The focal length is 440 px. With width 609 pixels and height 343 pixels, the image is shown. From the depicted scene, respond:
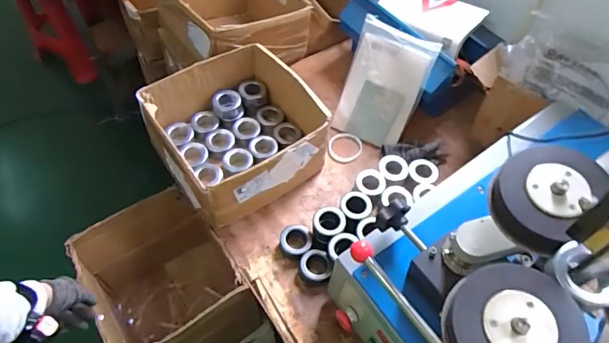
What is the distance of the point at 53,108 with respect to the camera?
6.246 ft

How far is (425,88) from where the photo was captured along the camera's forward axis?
1.031 meters

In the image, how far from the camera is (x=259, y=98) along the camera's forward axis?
3.576 ft

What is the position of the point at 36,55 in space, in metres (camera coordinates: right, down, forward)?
(-1.204, -0.521, 1.965)

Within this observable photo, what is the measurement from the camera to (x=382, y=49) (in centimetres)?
105.1

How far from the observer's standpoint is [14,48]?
1.973m

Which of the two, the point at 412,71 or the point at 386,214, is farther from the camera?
the point at 412,71

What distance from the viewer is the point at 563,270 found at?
483 mm

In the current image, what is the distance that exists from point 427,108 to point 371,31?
30.3cm

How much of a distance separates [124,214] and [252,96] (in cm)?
40.9

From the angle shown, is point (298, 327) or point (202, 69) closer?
point (298, 327)

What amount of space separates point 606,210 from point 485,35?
793 millimetres

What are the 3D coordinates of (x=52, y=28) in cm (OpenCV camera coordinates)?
(-111.8, -63.6, 194.4)

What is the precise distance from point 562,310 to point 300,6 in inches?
38.39

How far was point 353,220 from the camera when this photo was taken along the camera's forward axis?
908mm

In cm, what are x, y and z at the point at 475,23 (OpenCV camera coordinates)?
(40.3, -34.8, 103.1)

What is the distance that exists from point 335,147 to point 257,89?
9.66 inches

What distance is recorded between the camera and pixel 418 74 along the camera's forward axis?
1021 mm

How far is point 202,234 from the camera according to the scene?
127.7 cm

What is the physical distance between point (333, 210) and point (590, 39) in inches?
24.65

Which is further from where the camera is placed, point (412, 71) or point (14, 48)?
point (14, 48)

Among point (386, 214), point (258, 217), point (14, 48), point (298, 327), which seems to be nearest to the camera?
point (386, 214)

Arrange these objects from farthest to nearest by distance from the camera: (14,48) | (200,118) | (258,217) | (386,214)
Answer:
(14,48), (200,118), (258,217), (386,214)
